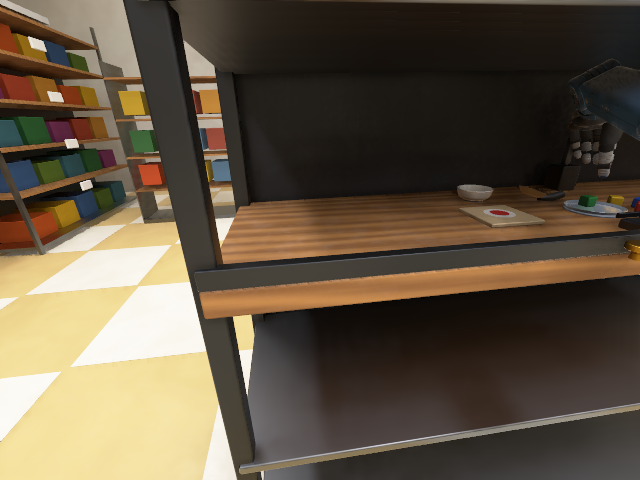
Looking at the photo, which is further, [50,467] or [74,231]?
[74,231]

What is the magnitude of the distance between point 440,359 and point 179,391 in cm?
115.8

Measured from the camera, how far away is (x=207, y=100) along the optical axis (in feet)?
10.516

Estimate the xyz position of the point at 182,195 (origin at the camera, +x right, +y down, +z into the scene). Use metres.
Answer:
(-0.180, -0.058, 0.372)

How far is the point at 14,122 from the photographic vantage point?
2.740 metres

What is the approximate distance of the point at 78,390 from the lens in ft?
4.357

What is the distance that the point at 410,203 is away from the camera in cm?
82.9

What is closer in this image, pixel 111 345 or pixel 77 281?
pixel 111 345

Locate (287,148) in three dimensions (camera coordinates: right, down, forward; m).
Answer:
(-0.096, -0.270, 0.839)

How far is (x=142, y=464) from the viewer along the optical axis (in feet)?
3.381

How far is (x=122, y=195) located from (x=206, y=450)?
15.001 feet

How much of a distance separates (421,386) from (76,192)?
4.593m

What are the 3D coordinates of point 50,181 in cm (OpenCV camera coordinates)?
(-294.6, -63.9, 310.9)

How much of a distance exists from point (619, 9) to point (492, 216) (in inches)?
15.34

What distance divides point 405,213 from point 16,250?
3.714 metres

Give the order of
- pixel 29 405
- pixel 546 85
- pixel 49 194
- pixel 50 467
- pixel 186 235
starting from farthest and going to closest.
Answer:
1. pixel 49 194
2. pixel 29 405
3. pixel 50 467
4. pixel 546 85
5. pixel 186 235

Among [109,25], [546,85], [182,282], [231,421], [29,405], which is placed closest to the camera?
[231,421]

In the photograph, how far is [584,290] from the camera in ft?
3.743

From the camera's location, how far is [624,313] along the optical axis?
1.005 meters

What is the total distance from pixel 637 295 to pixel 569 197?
2.137ft

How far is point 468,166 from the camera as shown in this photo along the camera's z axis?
93.5 cm

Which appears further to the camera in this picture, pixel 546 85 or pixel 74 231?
pixel 74 231

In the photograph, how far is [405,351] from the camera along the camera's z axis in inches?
34.25
